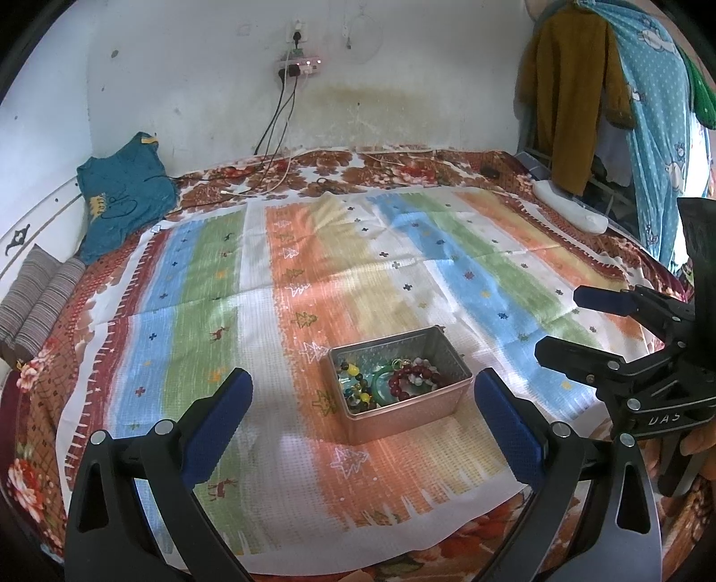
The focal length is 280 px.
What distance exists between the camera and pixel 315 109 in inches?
36.02

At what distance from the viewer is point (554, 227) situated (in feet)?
2.619

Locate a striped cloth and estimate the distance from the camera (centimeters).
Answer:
(403,251), 58.0 centimeters

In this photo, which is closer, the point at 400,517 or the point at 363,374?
the point at 400,517

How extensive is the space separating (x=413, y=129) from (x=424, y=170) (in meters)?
0.252

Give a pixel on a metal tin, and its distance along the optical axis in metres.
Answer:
[405,414], 0.258 metres

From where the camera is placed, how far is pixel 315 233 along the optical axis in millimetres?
629

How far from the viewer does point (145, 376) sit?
300 millimetres

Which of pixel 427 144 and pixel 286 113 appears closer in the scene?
pixel 286 113

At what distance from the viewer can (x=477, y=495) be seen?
0.202m

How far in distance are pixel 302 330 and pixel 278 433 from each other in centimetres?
17.1

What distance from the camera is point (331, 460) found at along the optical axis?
0.825 feet

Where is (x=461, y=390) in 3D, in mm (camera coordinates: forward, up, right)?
(271, -102, 106)

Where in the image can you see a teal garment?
(121,193)

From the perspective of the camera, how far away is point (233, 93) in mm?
768

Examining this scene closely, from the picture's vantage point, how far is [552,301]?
1.551ft

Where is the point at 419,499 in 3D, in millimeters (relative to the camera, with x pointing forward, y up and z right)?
(207, -196, 55)

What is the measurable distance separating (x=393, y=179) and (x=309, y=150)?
1.240ft

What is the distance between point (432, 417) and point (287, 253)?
0.430 m

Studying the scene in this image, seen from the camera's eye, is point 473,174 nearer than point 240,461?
No

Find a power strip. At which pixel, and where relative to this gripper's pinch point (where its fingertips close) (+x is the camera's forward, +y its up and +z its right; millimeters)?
(303, 65), offset (600, 878, -217)

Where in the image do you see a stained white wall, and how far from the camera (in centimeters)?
(403,67), 86.2 centimeters
